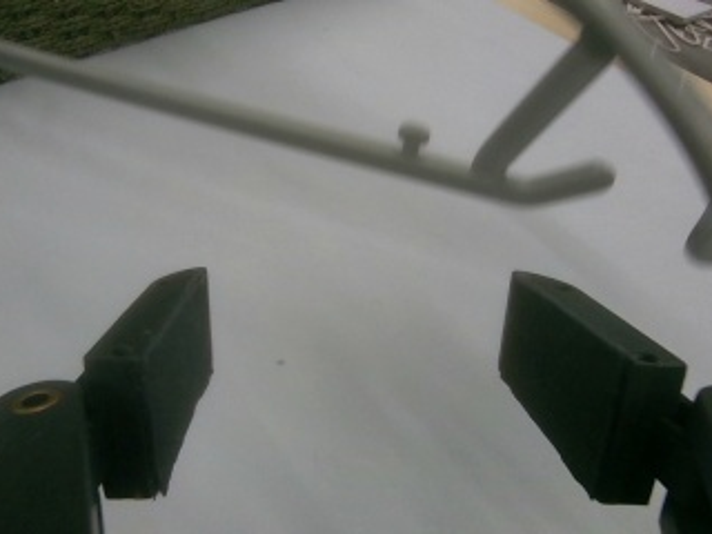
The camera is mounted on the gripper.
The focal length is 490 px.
Prompt: quick check: the spot at pixel (43, 27) or the spot at pixel (36, 256) closer to cam?
A: the spot at pixel (43, 27)
B: the spot at pixel (36, 256)
Response: B: the spot at pixel (36, 256)

Prompt: quick check: the spot at pixel (383, 328) or the spot at pixel (639, 130) closer to cam?
A: the spot at pixel (383, 328)
B: the spot at pixel (639, 130)
Response: A: the spot at pixel (383, 328)

Prompt: quick check: the spot at pixel (38, 281) or the spot at pixel (568, 30) closer to cam?
A: the spot at pixel (38, 281)
B: the spot at pixel (568, 30)
Response: A: the spot at pixel (38, 281)

Prompt: How much distance separates the camera from the spot at pixel (136, 221)?
A: 37 centimeters
B: 25 centimeters
Response: B: 25 centimeters

Prompt: What is the distance between the spot at pixel (36, 256) and the spot at pixel (568, 30), measured point to point?
A: 33 centimeters
B: 47 centimeters
C: 66 centimeters
D: 24 centimeters
Response: B: 47 centimeters

